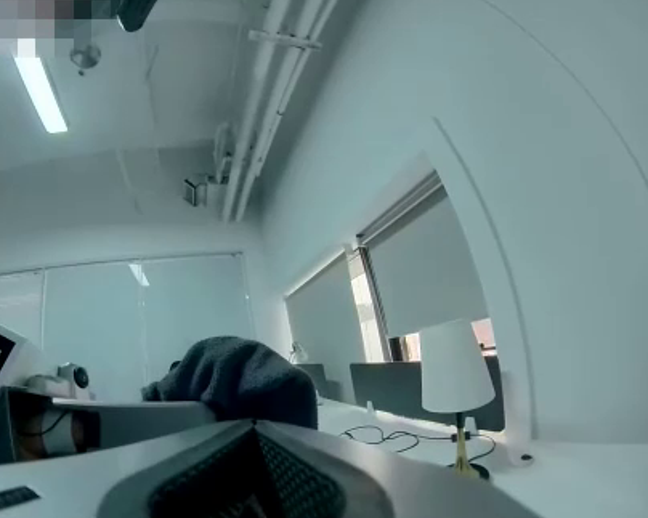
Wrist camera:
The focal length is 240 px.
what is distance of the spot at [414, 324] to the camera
1.27 m

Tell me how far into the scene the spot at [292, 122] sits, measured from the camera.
2.08 m

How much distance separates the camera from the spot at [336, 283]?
1.84 m

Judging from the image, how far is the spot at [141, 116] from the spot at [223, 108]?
0.89 m

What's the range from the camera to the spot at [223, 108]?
2.34 m

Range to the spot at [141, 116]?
2.01 m

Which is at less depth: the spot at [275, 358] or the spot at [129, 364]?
the spot at [275, 358]

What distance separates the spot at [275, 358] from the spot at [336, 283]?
1.73 m

